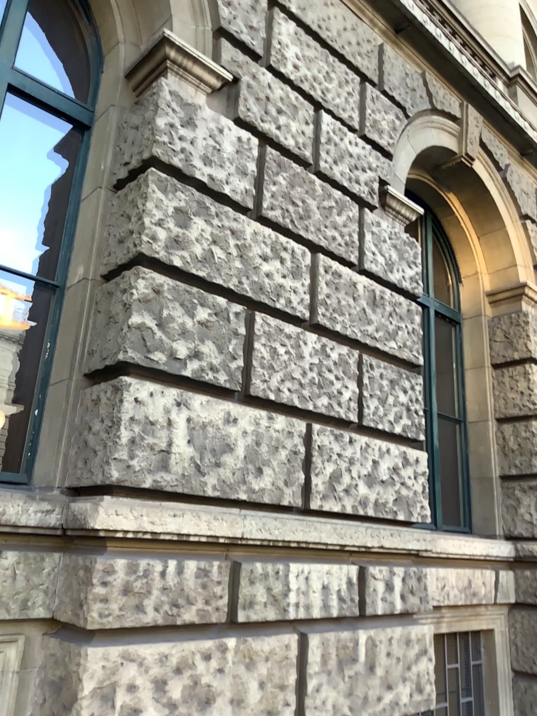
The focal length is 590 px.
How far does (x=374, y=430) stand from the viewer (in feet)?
11.6

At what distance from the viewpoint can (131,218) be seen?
2773mm

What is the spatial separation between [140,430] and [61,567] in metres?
0.60

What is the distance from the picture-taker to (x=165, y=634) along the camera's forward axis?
7.73 feet

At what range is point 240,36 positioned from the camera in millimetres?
3447

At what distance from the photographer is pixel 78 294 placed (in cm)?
288

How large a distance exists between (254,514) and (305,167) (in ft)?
6.81

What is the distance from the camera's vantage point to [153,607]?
2318 millimetres

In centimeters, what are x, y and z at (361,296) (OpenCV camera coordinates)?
(58, -34, 370)

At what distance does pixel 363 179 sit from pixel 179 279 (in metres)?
1.86

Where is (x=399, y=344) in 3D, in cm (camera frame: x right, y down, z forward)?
(87, -4, 389)

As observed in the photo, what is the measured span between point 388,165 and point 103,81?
6.79ft

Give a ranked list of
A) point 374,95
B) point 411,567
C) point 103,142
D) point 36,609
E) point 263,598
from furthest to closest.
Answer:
1. point 374,95
2. point 411,567
3. point 103,142
4. point 263,598
5. point 36,609

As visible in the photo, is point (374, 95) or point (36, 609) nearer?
point (36, 609)

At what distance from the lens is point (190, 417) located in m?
2.62

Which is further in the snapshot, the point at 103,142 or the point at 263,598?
the point at 103,142

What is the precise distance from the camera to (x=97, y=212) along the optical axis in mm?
3014

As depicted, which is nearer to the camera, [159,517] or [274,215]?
[159,517]

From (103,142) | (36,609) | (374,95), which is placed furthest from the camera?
(374,95)

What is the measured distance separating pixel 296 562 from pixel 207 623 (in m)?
0.60

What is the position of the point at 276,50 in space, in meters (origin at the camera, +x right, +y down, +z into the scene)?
(0.06, -1.84, 3.62)

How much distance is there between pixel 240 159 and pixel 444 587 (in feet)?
10.2

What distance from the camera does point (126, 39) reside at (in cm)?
334
